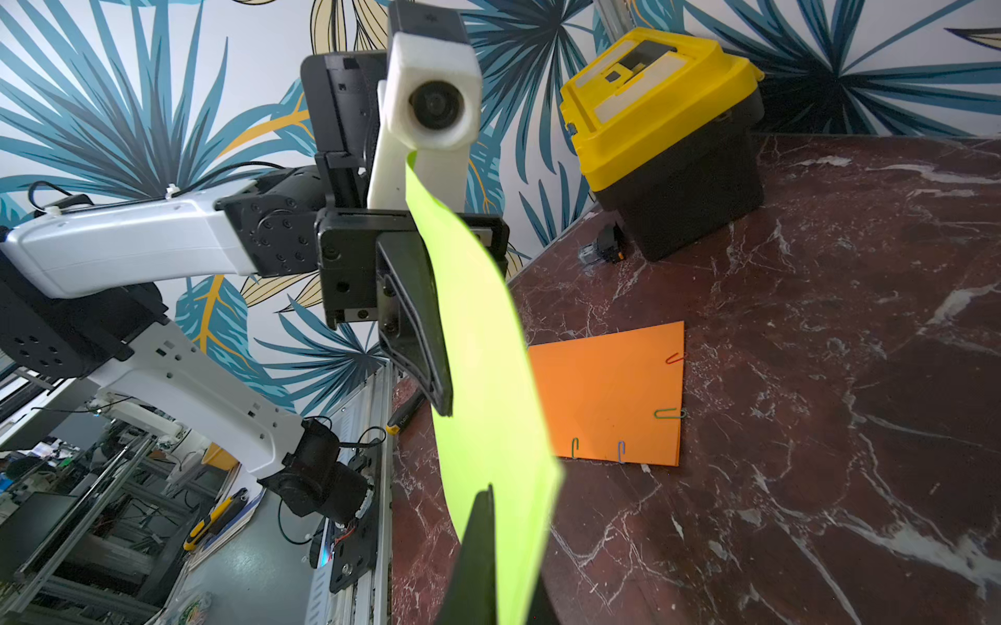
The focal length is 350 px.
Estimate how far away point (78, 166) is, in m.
0.535
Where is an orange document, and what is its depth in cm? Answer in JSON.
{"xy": [606, 380], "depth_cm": 39.2}
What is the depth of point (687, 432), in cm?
30.8
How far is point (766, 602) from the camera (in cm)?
21.7
